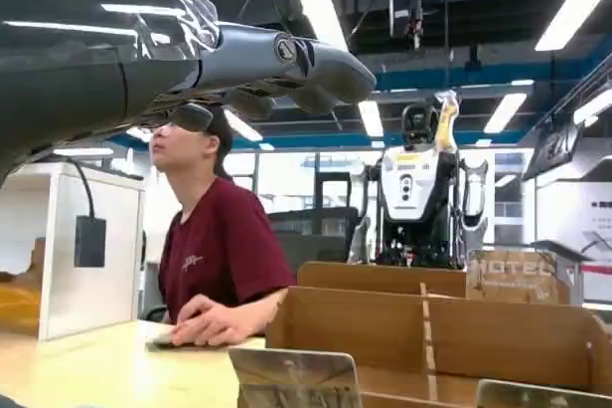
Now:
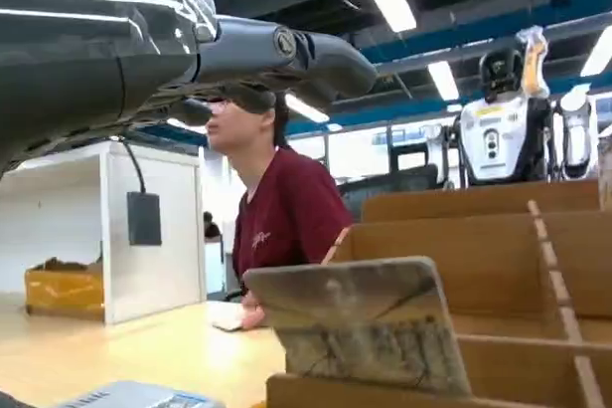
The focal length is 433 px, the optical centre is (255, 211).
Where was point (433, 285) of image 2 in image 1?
[351, 369]
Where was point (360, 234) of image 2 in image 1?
[296, 295]
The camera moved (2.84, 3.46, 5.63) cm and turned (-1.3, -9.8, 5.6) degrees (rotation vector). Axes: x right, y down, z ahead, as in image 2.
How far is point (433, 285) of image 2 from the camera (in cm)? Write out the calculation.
Same point in image 1: (351, 369)
Lens distortion: small
With the camera's turn undone = (351, 369) rotated by (1.3, 9.8, -5.6) degrees = (447, 352)
Parallax in y = 352 - 285 = 67 px
Pixels from centre = 352 - 211 = 141 px
Depth = (focal length * move down - pixels from centre * move ahead) / parallax = (433 * 3.46 - 141 * 5.63) / 67 = (1498.18 - 793.83) / 67 = 704.35 / 67 = 10.5 cm
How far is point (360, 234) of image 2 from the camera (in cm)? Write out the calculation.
Same point in image 1: (296, 295)
Lens distortion: small
With the camera's turn undone = (296, 295) rotated by (1.3, 9.8, -5.6) degrees = (380, 279)
Parallax in y = 279 - 234 = 45 px
Pixels from centre = 279 - 211 = 68 px
Depth = (focal length * move down - pixels from centre * move ahead) / parallax = (433 * 3.46 - 68 * 5.63) / 45 = (1498.18 - 382.84) / 45 = 1115.34 / 45 = 24.8 cm
